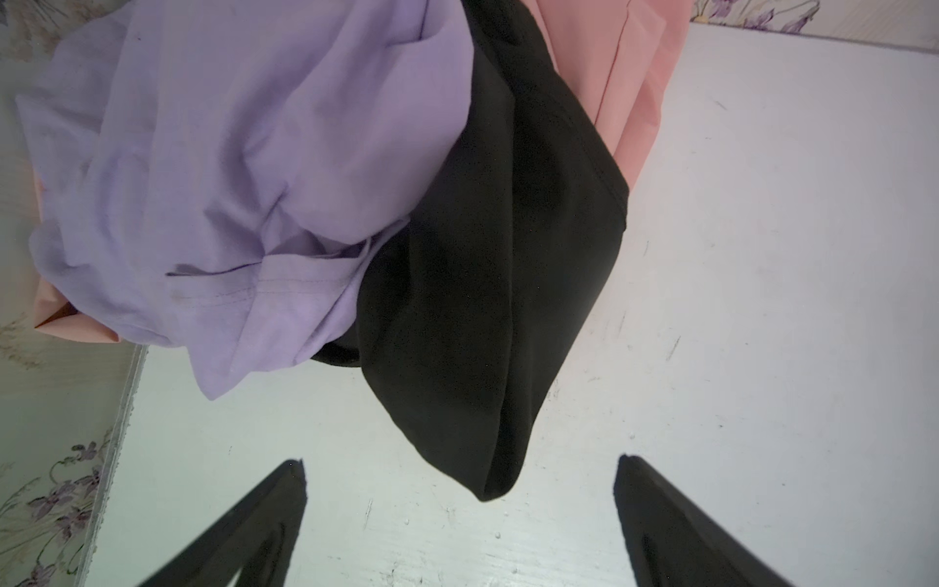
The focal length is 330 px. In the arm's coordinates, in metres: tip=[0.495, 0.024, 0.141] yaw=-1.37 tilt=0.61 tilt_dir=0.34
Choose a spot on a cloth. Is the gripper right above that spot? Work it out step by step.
Cloth: pixel (480, 288)
Spot straight below the gripper: (469, 442)
Offset right in the image ≈ 0.005 m
Offset up in the image ≈ 0.057 m
Image right, in the arm's axes = (cos(yaw), sin(yaw)) = (cos(-1.37), sin(-1.37)) = (0.199, -0.980)
Image up, in the arm's axes = (-sin(yaw), cos(yaw)) = (0.980, 0.199)
Move = offset right × image right + offset up × image up = 0.005 × (0.199, -0.980) + 0.057 × (0.980, 0.199) = (0.057, 0.006) m
Goal = tip + move = (0.495, 0.024) + (0.057, 0.006) = (0.552, 0.030) m
Length of the move = √(0.057² + 0.006²) = 0.057 m
Lined up (within 0.02 m)? 0.057 ≥ 0.02, so no
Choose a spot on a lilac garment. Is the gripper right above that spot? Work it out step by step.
Lilac garment: pixel (242, 135)
Spot straight below the gripper: (469, 442)
Offset right in the image ≈ -0.102 m
Offset up in the image ≈ 0.125 m
Image right, in the arm's axes = (cos(yaw), sin(yaw)) = (cos(-1.37), sin(-1.37)) = (0.199, -0.980)
Image up, in the arm's axes = (-sin(yaw), cos(yaw)) = (0.980, 0.199)
Move = offset right × image right + offset up × image up = -0.102 × (0.199, -0.980) + 0.125 × (0.980, 0.199) = (0.102, 0.125) m
Goal = tip + move = (0.495, 0.024) + (0.102, 0.125) = (0.597, 0.149) m
Length of the move = √(0.102² + 0.125²) = 0.161 m
Lined up (within 0.02 m)? 0.161 ≥ 0.02, so no
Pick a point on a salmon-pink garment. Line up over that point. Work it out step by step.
Salmon-pink garment: pixel (614, 41)
Spot straight below the gripper: (469, 442)
Offset right in the image ≈ 0.079 m
Offset up in the image ≈ 0.187 m
Image right, in the arm's axes = (cos(yaw), sin(yaw)) = (cos(-1.37), sin(-1.37)) = (0.199, -0.980)
Image up, in the arm's axes = (-sin(yaw), cos(yaw)) = (0.980, 0.199)
Move = offset right × image right + offset up × image up = 0.079 × (0.199, -0.980) + 0.187 × (0.980, 0.199) = (0.199, -0.040) m
Goal = tip + move = (0.495, 0.024) + (0.199, -0.040) = (0.694, -0.016) m
Length of the move = √(0.199² + (-0.040)²) = 0.203 m
Lined up already (within 0.02 m)? 0.203 ≥ 0.02, so no
